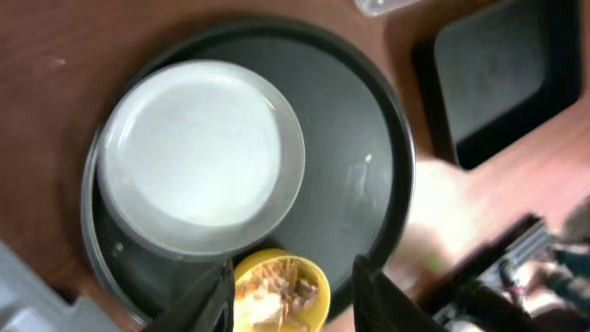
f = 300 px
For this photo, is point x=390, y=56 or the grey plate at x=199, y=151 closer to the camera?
the grey plate at x=199, y=151
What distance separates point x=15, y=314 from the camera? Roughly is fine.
21 centimetres
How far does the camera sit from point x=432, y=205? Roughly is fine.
44 centimetres
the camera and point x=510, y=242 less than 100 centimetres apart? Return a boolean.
true
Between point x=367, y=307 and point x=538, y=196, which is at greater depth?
point x=538, y=196
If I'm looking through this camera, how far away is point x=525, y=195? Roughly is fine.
52 centimetres
